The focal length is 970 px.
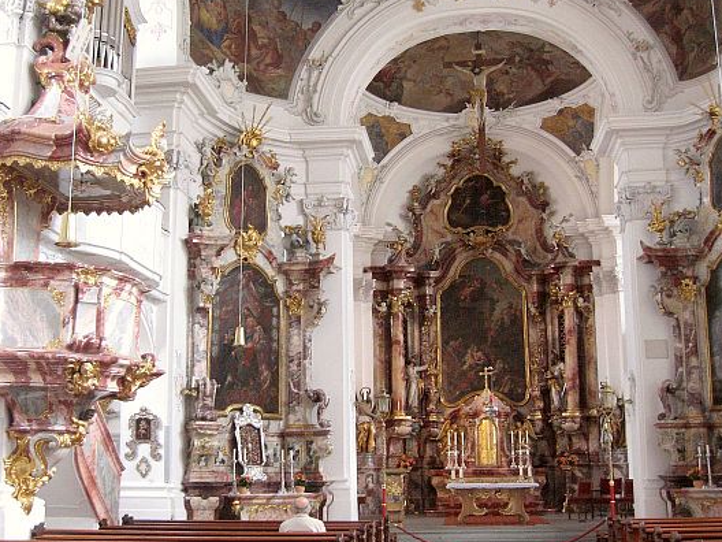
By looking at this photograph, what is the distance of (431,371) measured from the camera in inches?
882

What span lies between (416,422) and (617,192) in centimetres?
773

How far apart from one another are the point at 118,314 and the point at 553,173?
52.8 feet

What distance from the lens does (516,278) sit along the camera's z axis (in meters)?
22.9

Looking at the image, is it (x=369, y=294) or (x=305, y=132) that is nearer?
(x=305, y=132)

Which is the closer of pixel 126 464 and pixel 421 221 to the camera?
pixel 126 464

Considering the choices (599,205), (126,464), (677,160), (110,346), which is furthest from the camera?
(599,205)

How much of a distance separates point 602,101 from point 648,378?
7.68 meters

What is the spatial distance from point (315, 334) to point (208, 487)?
3191 millimetres

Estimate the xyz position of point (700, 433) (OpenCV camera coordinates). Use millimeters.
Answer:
(5125, 2444, 14585)

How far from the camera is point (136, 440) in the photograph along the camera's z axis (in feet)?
43.5

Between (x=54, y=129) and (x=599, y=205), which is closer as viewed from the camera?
(x=54, y=129)

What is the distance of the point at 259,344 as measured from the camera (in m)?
15.5

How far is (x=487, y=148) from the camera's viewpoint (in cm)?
2266

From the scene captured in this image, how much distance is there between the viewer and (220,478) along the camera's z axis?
14.0 m

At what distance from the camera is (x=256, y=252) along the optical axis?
50.7 feet

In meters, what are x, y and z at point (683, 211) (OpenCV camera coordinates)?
(5.17, -0.95, 15.52)

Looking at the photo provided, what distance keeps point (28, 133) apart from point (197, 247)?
658cm

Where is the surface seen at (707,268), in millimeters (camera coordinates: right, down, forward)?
(5378, -32, 14998)

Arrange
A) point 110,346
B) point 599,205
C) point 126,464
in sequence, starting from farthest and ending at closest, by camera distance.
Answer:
point 599,205 > point 126,464 > point 110,346

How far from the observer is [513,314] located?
75.0ft

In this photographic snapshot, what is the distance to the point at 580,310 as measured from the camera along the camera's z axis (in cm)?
2192

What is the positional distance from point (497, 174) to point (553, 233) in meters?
1.92
